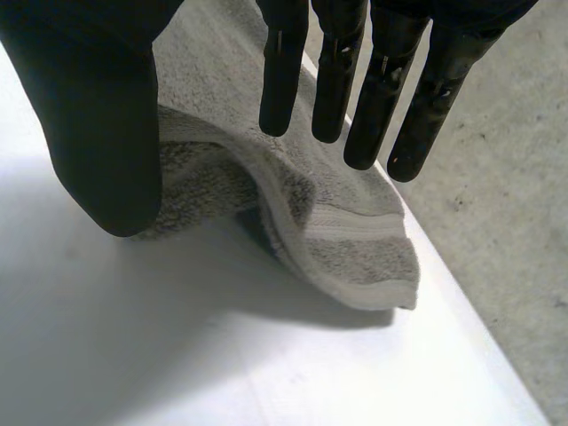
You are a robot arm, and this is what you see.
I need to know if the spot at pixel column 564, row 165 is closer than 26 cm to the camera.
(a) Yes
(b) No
(b) No
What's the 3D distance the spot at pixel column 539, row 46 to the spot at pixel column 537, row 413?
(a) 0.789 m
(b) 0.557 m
(b) 0.557 m
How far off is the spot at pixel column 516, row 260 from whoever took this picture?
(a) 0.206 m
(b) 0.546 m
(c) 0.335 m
(b) 0.546 m
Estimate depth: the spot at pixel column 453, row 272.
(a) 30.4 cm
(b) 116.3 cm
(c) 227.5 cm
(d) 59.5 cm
(d) 59.5 cm
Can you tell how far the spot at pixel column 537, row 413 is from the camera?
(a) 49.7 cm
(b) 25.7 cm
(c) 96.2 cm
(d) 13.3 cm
(a) 49.7 cm
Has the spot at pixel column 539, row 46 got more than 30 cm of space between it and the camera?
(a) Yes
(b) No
(a) Yes
